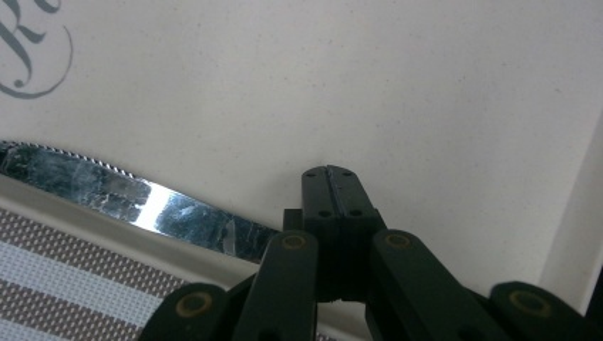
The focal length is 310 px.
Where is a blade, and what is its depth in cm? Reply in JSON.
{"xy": [63, 174], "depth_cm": 10.2}
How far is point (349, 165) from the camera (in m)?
0.116
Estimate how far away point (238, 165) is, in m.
0.111
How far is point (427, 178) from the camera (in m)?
0.120
